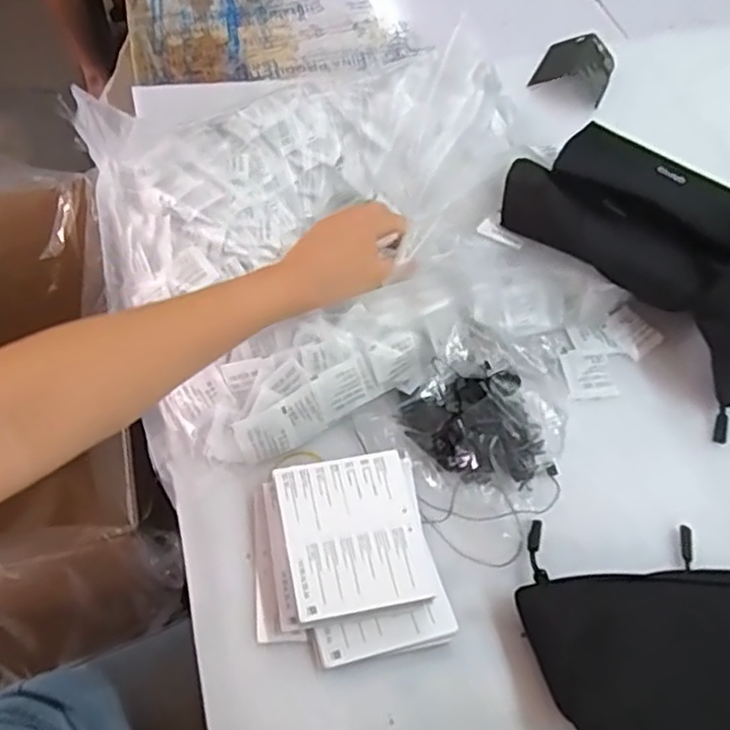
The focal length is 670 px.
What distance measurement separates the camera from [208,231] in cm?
52.7

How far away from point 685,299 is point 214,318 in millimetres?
379

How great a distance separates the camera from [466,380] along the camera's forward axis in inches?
20.48

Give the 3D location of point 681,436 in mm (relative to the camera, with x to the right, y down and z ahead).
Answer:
(244, 53, 561)

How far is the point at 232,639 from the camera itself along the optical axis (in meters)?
0.450

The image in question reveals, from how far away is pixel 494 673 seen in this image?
1.512 feet

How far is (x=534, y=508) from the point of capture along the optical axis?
0.510 metres

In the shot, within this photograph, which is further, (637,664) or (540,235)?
(540,235)

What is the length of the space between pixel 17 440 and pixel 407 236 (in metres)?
0.330

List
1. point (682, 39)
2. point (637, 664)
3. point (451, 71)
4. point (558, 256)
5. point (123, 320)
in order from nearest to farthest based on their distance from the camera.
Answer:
point (123, 320)
point (637, 664)
point (558, 256)
point (451, 71)
point (682, 39)

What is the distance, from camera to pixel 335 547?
0.457 meters

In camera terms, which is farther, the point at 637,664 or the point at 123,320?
the point at 637,664

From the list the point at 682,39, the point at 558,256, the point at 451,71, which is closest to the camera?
the point at 558,256

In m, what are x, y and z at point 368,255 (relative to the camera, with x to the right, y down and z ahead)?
(0.002, -0.087, 0.517)

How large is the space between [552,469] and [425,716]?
7.56 inches

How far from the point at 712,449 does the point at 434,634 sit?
0.268 meters

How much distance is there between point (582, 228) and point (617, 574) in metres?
0.269

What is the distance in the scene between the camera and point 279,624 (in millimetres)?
451

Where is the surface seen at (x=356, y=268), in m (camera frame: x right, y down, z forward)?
(-0.008, -0.075, 0.508)

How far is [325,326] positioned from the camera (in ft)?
1.636

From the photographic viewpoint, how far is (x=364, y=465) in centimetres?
48.6

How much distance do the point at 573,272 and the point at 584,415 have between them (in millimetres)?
116

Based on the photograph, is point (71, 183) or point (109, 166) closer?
point (109, 166)
